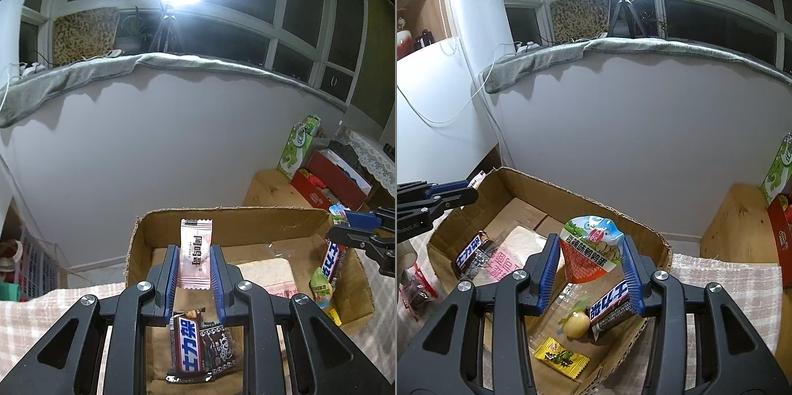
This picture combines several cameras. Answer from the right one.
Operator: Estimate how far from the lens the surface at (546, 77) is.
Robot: 18.4 in.
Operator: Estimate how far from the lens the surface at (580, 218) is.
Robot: 4.9 in.
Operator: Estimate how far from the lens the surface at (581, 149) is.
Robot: 25.5 in.
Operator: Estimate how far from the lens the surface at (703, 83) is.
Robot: 14.2 in.
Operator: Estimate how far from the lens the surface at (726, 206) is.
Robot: 23.5 in.
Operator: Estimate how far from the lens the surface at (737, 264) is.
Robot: 6.8 in.
